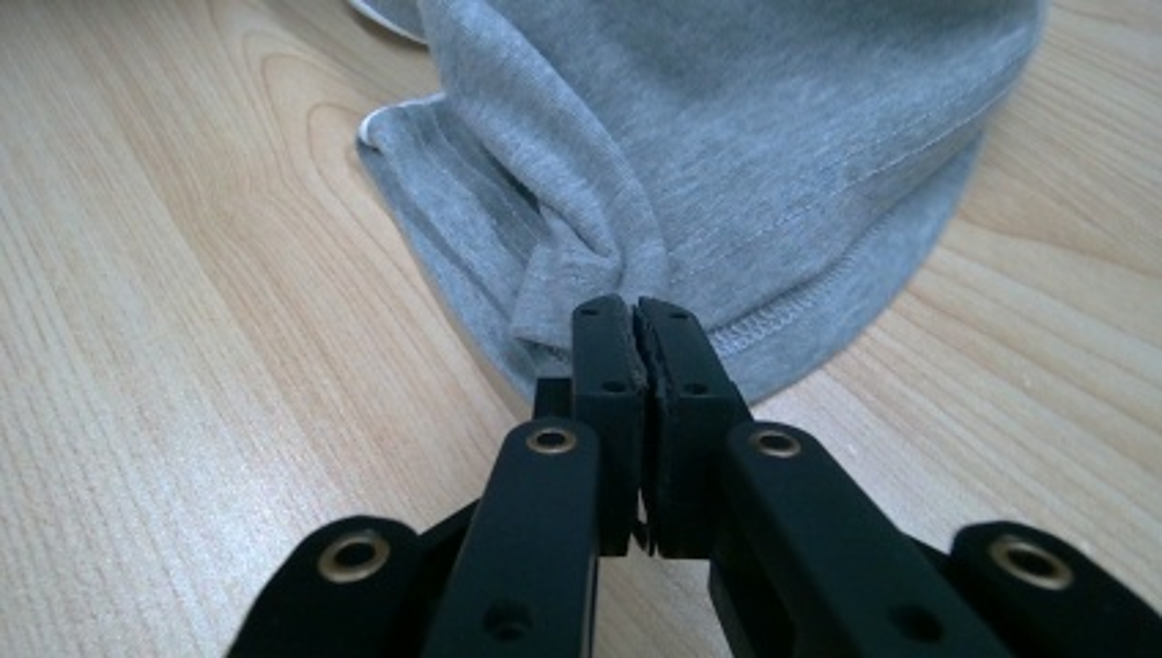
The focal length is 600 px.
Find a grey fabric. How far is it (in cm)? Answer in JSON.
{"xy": [700, 154], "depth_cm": 14.9}
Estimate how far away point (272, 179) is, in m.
0.15
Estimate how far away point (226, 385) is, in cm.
12.2
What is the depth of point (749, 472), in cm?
6.3
